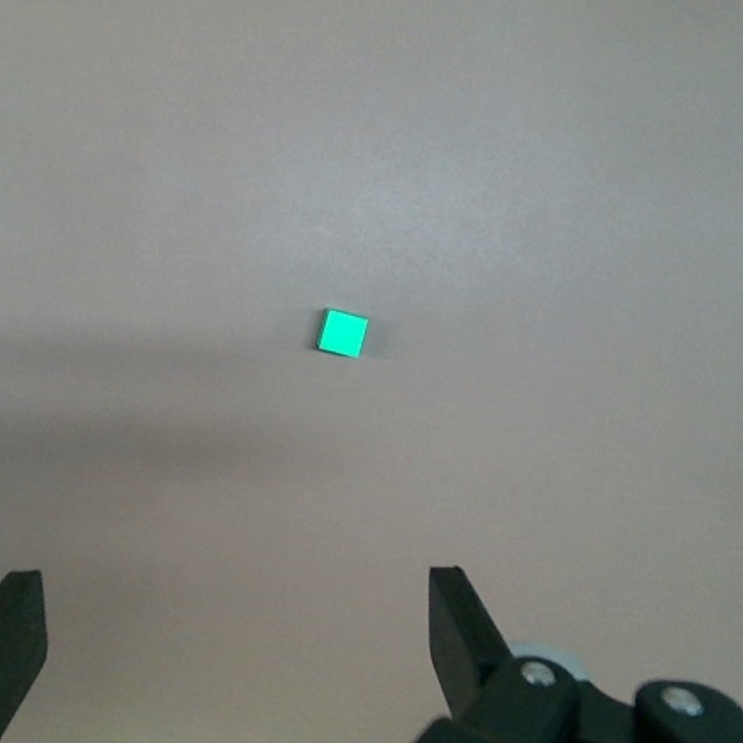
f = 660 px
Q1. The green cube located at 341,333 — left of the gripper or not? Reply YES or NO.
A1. NO

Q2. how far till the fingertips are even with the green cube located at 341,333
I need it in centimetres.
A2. 41.9 cm

